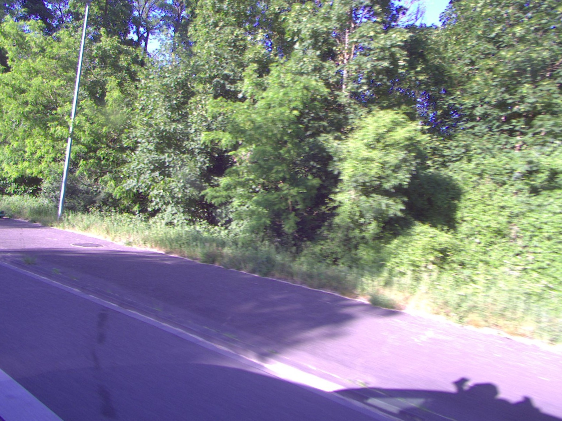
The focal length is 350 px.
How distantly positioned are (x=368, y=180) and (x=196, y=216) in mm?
7018

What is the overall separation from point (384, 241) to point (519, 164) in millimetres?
5058

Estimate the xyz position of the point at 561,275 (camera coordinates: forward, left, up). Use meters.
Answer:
(7.01, -5.45, -1.22)

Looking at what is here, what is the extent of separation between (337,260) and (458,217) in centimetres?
368

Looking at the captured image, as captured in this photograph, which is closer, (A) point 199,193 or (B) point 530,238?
(B) point 530,238

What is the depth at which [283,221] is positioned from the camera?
8.79 meters

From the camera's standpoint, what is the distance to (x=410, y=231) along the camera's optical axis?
8014mm

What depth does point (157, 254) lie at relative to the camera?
9.15m

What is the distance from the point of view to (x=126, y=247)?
31.8ft

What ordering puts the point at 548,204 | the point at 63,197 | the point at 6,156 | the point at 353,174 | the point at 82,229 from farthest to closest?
the point at 6,156 > the point at 63,197 > the point at 82,229 > the point at 548,204 > the point at 353,174

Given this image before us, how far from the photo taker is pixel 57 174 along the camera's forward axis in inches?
558

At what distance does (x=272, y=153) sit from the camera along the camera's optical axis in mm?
7905

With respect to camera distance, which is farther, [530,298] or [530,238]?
[530,238]

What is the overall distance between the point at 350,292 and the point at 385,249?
5.54 ft

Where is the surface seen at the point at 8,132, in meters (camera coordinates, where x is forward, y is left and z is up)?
(15.38, 12.48, 3.43)

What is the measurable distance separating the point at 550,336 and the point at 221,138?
8433 millimetres

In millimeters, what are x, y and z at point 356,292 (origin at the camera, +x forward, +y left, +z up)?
(6920, -1496, -1566)

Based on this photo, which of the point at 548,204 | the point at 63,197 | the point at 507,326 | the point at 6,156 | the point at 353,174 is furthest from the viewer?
the point at 6,156

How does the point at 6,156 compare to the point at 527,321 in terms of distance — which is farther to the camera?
the point at 6,156

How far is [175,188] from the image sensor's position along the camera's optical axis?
37.6 ft

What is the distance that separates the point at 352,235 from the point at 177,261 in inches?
171

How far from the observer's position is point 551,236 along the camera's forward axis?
27.8 ft

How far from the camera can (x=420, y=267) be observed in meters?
7.53
